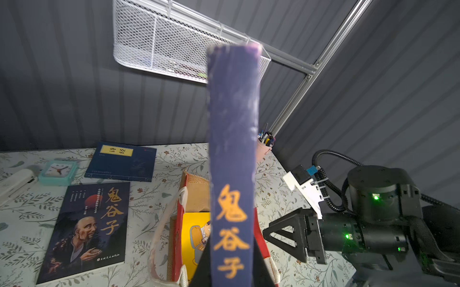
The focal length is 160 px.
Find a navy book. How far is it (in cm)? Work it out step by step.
Pixel: (120, 161)
Edge pixels: (118, 180), (122, 144)
Apparent span = √((122 − 118)² + (180 − 144)²) = 36 px
True span ≈ 13.0 cm
Distance from the camera = focal length × true span ÷ apparent span = 160 × 13.0 ÷ 36 = 57.8 cm
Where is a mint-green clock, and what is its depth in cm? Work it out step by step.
Pixel: (58, 171)
Edge pixels: (57, 185), (58, 160)
Apparent span = √((58 − 57)² + (185 − 160)²) = 25 px
True span ≈ 6.8 cm
Distance from the camera = focal length × true span ÷ apparent span = 160 × 6.8 ÷ 25 = 43.5 cm
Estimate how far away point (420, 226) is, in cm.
20.4
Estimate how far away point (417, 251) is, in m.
0.206
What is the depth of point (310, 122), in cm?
80.5
